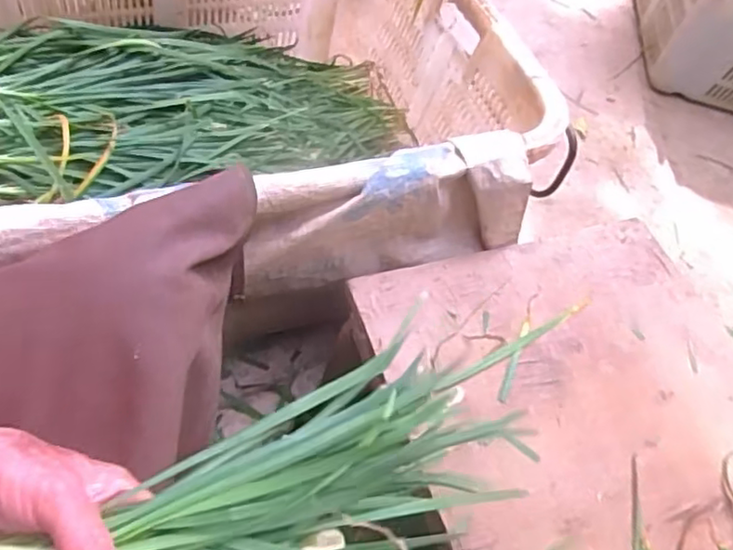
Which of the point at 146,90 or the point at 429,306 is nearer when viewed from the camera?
the point at 429,306

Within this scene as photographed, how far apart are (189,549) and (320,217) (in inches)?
11.61

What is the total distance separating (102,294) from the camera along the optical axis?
15.74 inches

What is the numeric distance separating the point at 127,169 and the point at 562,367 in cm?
48.5

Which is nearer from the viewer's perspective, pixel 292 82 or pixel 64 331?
pixel 64 331

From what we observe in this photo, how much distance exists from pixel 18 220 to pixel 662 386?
576 millimetres

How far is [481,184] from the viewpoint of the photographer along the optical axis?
0.599 meters

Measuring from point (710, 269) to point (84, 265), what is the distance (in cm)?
100.3

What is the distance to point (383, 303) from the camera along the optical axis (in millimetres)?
596

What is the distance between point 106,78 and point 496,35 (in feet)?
1.552

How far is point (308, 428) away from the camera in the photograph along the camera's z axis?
38.7cm

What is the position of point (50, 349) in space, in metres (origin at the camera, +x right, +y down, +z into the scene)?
(-0.202, 0.047, 0.385)

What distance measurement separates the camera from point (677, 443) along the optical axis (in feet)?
1.961

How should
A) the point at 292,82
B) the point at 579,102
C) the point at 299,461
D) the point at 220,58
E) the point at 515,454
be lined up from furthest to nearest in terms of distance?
1. the point at 579,102
2. the point at 292,82
3. the point at 220,58
4. the point at 515,454
5. the point at 299,461

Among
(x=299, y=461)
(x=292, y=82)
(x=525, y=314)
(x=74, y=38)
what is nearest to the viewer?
(x=299, y=461)

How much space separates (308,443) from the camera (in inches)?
14.88

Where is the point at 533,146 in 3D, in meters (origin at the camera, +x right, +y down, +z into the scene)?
(0.163, -0.131, 0.627)

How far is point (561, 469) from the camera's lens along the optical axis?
559mm

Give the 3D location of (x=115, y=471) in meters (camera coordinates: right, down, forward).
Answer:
(-0.146, 0.111, 0.362)

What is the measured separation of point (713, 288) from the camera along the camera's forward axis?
1062mm

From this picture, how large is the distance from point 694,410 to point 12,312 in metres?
0.575

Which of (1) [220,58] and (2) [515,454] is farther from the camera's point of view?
(1) [220,58]

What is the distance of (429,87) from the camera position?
0.864 metres
